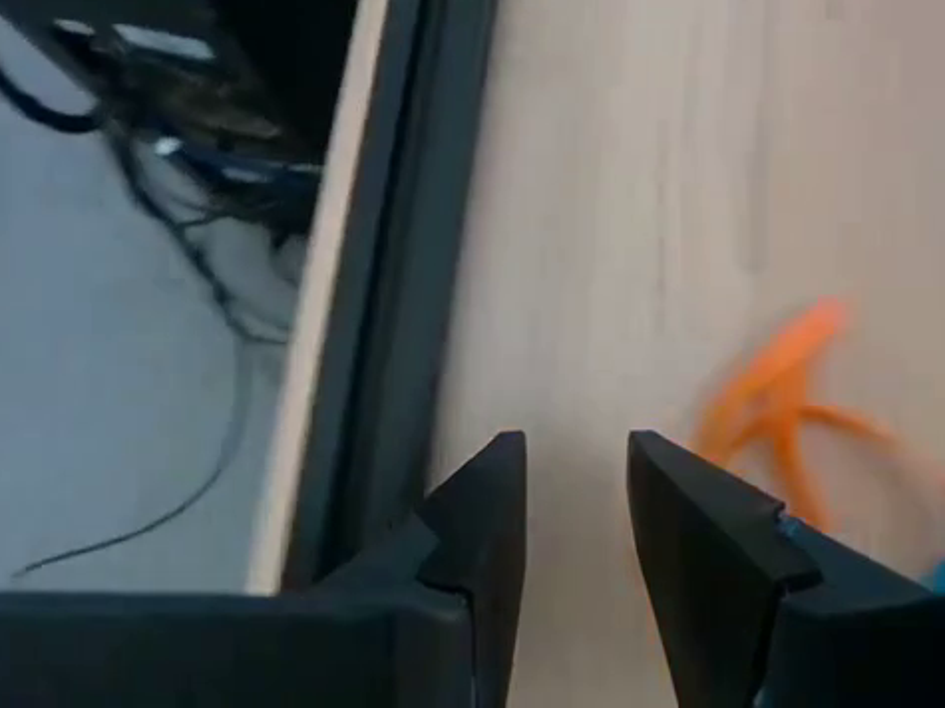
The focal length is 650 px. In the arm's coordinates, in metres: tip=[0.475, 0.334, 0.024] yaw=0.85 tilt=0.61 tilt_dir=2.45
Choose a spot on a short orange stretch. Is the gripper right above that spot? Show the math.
Short orange stretch: at (768, 388)
Going straight down, the gripper lands at: (579, 475)
Error right in the image ≈ 0.037 m
Error up in the image ≈ 0.017 m
Image right, in the arm's axes = (cos(yaw), sin(yaw)) = (cos(0.85), sin(0.85)) = (0.660, 0.751)
Image up, in the arm's axes = (-sin(yaw), cos(yaw)) = (-0.751, 0.660)
Move = error right · image right + error up · image up = 0.037 · (0.660, 0.751) + 0.017 · (-0.751, 0.660) = (0.012, 0.039) m
Target = tip + move = (0.475, 0.334) + (0.012, 0.039) = (0.487, 0.373) m
Distance to move = √(0.012² + 0.039²) = 0.041 m
Lined up (within 0.02 m)? 0.041 ≥ 0.02, so no
